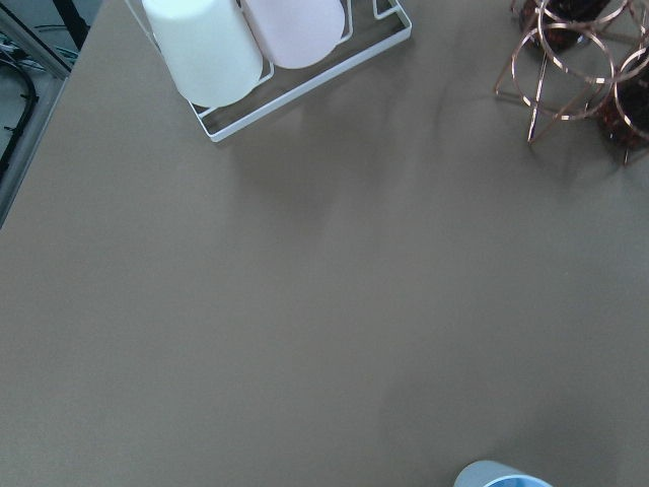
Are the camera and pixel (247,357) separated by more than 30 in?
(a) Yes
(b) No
(b) No

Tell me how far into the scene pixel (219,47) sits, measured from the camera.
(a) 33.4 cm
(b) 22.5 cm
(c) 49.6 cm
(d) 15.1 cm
(a) 33.4 cm

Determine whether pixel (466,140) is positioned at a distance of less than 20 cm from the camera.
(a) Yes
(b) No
(b) No

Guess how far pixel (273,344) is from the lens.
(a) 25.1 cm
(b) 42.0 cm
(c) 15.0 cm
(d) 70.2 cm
(b) 42.0 cm

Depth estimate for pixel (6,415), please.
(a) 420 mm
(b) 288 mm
(a) 420 mm

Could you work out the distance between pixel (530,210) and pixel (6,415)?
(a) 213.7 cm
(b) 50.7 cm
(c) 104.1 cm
(b) 50.7 cm

